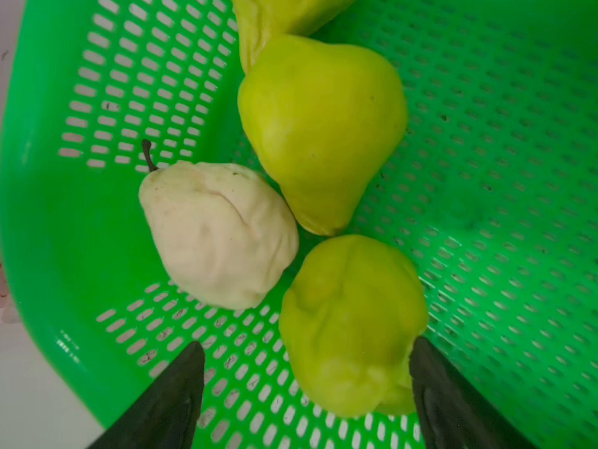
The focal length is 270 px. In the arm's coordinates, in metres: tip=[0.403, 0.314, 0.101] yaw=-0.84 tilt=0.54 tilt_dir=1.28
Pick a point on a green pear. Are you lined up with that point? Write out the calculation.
Green pear: at (352, 324)
Going straight down, the gripper lands at: (317, 334)
Error right in the picture: about 0.014 m
Error up in the picture: about 0.005 m
Picture right, in the arm's axes = (cos(yaw), sin(yaw)) = (cos(-0.84), sin(-0.84)) = (0.667, -0.745)
Picture up, in the arm's axes = (-sin(yaw), cos(yaw)) = (0.745, 0.667)
Move = error right * picture right + error up * picture up = 0.014 * (0.667, -0.745) + 0.005 * (0.745, 0.667) = (0.013, -0.007) m
Goal = tip + move = (0.403, 0.314) + (0.013, -0.007) = (0.416, 0.307) m
Distance to move = sqrt(0.013^2 + (-0.007)^2) = 0.015 m
Lined up (within 0.02 m)? 0.015 < 0.02, so yes
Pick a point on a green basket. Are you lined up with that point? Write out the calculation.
Green basket: at (44, 215)
Going straight down, the gripper lands at: (317, 334)
Error right in the picture: about -0.129 m
Error up in the picture: about 0.042 m
Picture right, in the arm's axes = (cos(yaw), sin(yaw)) = (cos(-0.84), sin(-0.84)) = (0.667, -0.745)
Picture up, in the arm's axes = (-sin(yaw), cos(yaw)) = (0.745, 0.667)
Move = error right * picture right + error up * picture up = -0.129 * (0.667, -0.745) + 0.042 * (0.745, 0.667) = (-0.055, 0.124) m
Goal = tip + move = (0.403, 0.314) + (-0.055, 0.124) = (0.348, 0.438) m
Distance to move = sqrt((-0.055)^2 + 0.124^2) = 0.136 m
Lined up (within 0.02 m)? 0.136 >= 0.02, so no
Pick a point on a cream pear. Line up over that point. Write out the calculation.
Cream pear: at (218, 235)
Going straight down, the gripper lands at: (317, 334)
Error right in the picture: about -0.047 m
Error up in the picture: about 0.035 m
Picture right, in the arm's axes = (cos(yaw), sin(yaw)) = (cos(-0.84), sin(-0.84)) = (0.667, -0.745)
Picture up, in the arm's axes = (-sin(yaw), cos(yaw)) = (0.745, 0.667)
Move = error right * picture right + error up * picture up = -0.047 * (0.667, -0.745) + 0.035 * (0.745, 0.667) = (-0.005, 0.058) m
Goal = tip + move = (0.403, 0.314) + (-0.005, 0.058) = (0.398, 0.372) m
Distance to move = sqrt((-0.005)^2 + 0.058^2) = 0.058 m
Lined up before the move (within 0.02 m)? 0.058 >= 0.02, so no
